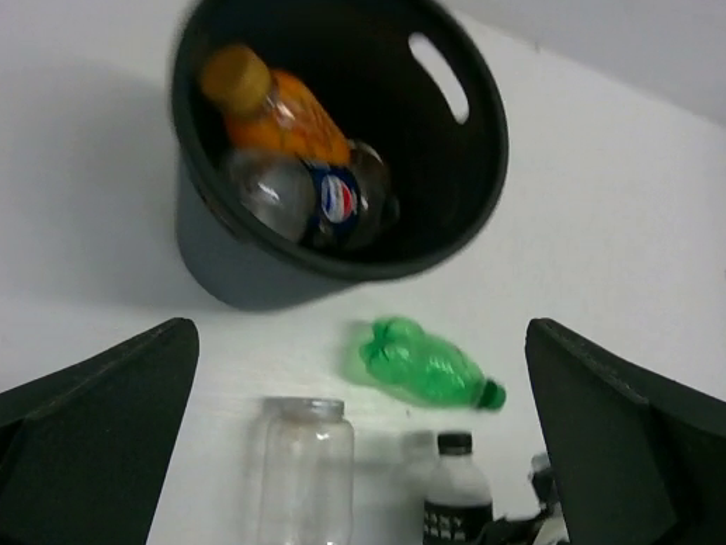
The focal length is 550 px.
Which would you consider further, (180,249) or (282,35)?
(180,249)

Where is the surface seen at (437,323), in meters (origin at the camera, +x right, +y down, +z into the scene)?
(0.077, 0.053, 0.563)

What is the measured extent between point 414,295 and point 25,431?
0.489 metres

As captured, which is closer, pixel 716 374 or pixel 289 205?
pixel 289 205

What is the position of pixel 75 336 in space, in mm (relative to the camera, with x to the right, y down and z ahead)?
(-227, 50, 438)

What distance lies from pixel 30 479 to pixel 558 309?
606 mm

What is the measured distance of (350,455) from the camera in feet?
1.627

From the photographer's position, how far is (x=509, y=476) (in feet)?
1.809

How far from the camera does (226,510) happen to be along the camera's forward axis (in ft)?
1.469

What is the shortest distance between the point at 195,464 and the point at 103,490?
0.373 metres

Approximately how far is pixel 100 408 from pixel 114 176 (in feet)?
1.388

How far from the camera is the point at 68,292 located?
17.43 inches

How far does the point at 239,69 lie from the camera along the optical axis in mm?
315

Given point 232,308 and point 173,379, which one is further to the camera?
point 232,308

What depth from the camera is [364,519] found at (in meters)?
0.488

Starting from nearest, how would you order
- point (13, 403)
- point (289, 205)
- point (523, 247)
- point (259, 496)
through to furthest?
point (13, 403) → point (289, 205) → point (259, 496) → point (523, 247)

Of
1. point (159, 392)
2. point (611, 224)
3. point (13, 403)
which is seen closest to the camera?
point (13, 403)

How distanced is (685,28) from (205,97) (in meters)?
0.632

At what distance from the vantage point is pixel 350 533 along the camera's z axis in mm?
480

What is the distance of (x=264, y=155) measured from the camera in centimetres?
33.4

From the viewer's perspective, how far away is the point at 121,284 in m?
0.459

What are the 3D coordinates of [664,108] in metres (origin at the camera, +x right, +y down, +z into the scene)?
(0.448, -0.242, 0.790)

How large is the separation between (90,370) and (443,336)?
476 millimetres
